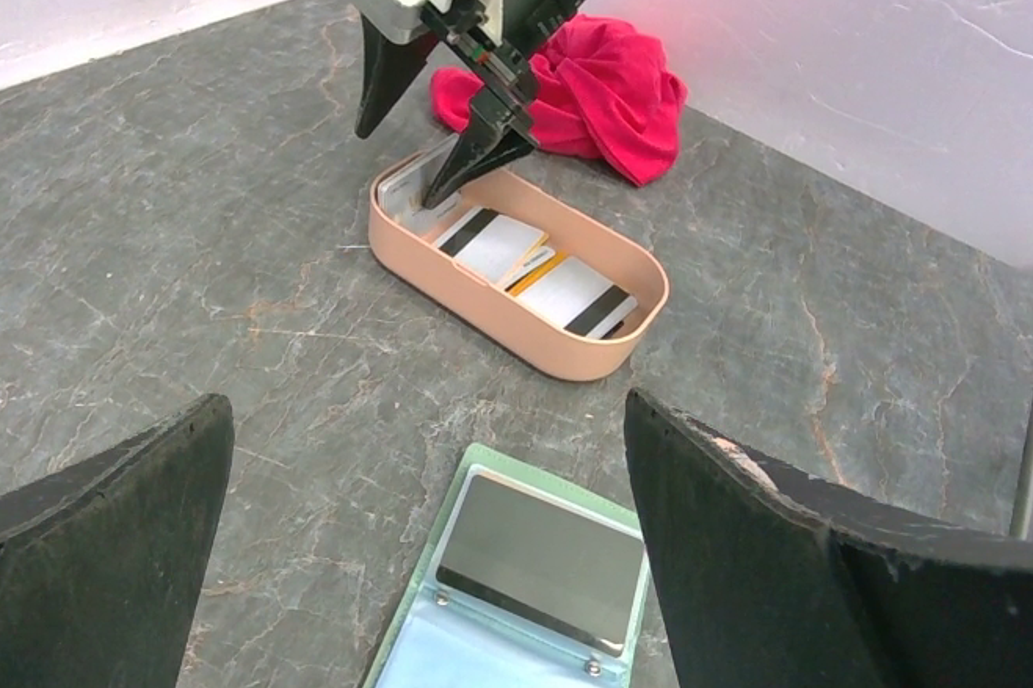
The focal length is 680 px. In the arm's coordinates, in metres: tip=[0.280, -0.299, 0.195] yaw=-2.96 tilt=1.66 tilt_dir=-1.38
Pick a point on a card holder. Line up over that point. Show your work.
Card holder: at (579, 359)
Going straight down, the gripper lands at: (379, 671)
Offset right in the picture ~ 0.101 m
Offset up in the picture ~ 0.156 m
Picture right, in the arm's axes = (cos(yaw), sin(yaw)) = (cos(-2.96), sin(-2.96)) = (-0.984, -0.181)
Picture up, in the arm's axes = (-sin(yaw), cos(yaw)) = (0.181, -0.984)
Move = offset right * picture right + offset up * picture up = 0.101 * (-0.984, -0.181) + 0.156 * (0.181, -0.984) = (-0.071, -0.172) m
Goal = tip + move = (0.280, -0.299) + (-0.071, -0.172) = (0.209, -0.471) m
Length of the move = sqrt((-0.071)**2 + (-0.172)**2) = 0.186 m
Lined up before moving (within 0.02 m)? 0.186 >= 0.02, so no
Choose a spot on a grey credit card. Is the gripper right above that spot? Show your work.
Grey credit card: at (398, 195)
Going straight down, the gripper lands at: (379, 671)
Offset right in the picture ~ -0.004 m
Offset up in the picture ~ 0.254 m
Picture right, in the arm's axes = (cos(yaw), sin(yaw)) = (cos(-2.96), sin(-2.96)) = (-0.984, -0.181)
Picture up, in the arm's axes = (-sin(yaw), cos(yaw)) = (0.181, -0.984)
Move = offset right * picture right + offset up * picture up = -0.004 * (-0.984, -0.181) + 0.254 * (0.181, -0.984) = (0.050, -0.249) m
Goal = tip + move = (0.280, -0.299) + (0.050, -0.249) = (0.330, -0.548) m
Length of the move = sqrt(0.050**2 + (-0.249)**2) = 0.254 m
Lined up (within 0.02 m)? 0.254 >= 0.02, so no
